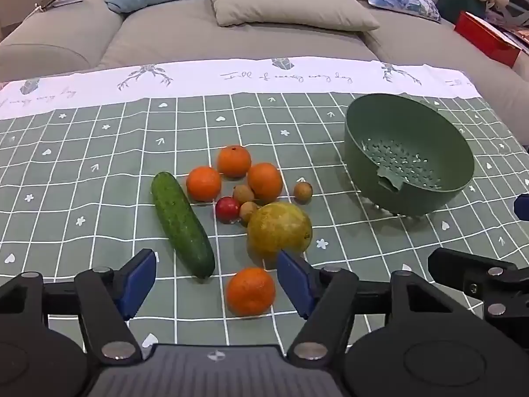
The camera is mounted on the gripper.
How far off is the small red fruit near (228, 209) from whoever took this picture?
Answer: Approximately 37.1 centimeters.
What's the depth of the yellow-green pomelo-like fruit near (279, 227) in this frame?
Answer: About 30.6 centimeters.
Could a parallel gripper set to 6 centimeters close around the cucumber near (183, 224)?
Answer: Yes
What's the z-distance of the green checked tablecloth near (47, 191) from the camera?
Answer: That's 41.9 centimeters.
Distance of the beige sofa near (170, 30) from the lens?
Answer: 81.1 centimeters or so.
